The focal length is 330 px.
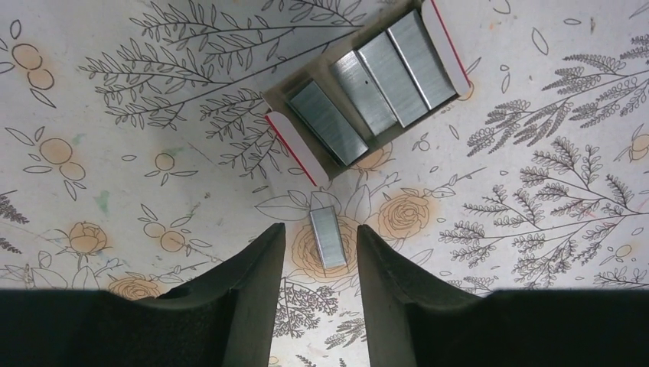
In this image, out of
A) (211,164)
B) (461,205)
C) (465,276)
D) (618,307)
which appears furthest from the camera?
(465,276)

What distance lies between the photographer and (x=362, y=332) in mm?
201

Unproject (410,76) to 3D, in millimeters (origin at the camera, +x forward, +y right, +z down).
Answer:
(127, 33, -43)

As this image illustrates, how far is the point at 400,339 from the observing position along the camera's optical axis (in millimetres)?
65

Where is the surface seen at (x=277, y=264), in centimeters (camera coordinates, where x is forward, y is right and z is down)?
(12.5, -1.9, 2.9)

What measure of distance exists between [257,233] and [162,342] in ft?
0.392

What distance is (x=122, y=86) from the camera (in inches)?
4.99

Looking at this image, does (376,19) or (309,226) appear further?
(309,226)

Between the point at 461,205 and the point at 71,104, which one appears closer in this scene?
the point at 71,104

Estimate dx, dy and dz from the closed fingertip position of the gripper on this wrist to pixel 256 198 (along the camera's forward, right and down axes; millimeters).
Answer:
(4, -31, -13)

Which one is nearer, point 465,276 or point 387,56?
point 387,56

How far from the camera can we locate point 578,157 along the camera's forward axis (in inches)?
6.28

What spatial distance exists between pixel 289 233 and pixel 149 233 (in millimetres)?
67

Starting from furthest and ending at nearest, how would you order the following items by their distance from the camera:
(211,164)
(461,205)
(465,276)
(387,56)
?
(465,276) → (461,205) → (211,164) → (387,56)

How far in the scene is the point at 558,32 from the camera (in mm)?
132

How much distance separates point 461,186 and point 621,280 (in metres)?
0.136

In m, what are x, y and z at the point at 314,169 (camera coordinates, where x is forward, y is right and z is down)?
(0.135, -0.005, -0.007)

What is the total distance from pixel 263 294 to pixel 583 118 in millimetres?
161

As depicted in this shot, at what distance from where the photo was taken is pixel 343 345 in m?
0.204

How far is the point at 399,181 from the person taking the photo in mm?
157

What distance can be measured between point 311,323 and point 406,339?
0.474 feet

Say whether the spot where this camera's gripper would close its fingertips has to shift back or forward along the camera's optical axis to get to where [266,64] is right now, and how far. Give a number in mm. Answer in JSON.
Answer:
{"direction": "back", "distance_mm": 21}

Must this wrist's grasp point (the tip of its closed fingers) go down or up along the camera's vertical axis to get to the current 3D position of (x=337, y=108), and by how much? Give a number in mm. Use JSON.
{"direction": "up", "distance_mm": 50}

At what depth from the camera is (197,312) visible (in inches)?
1.83

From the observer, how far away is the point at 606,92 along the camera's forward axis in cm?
14.6

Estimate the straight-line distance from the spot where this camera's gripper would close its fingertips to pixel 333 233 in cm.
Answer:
1.7

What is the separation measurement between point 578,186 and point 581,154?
0.059ft
